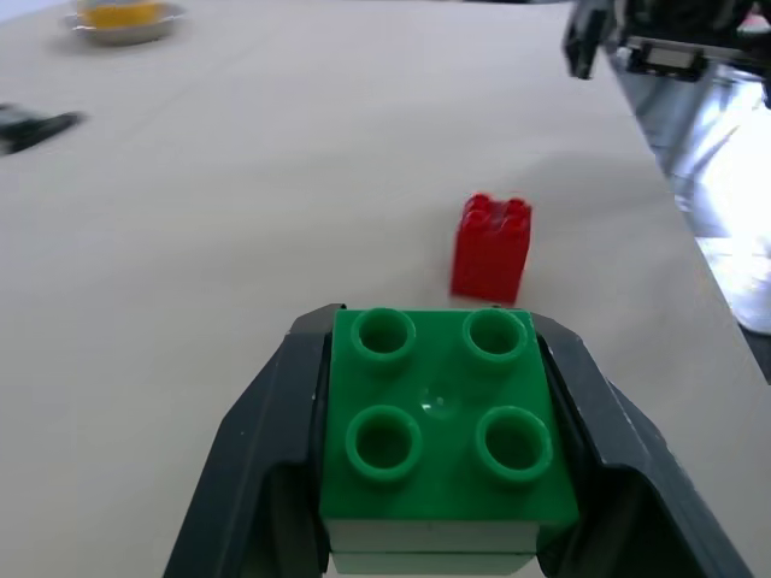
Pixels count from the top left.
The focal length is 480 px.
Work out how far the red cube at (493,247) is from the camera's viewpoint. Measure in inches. Close to 8in.
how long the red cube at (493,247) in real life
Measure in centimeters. About 5cm.
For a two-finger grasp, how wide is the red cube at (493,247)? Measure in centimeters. About 3cm, judging by the image.
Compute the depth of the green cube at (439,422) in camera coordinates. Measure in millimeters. The green cube at (439,422) sits about 66mm away.
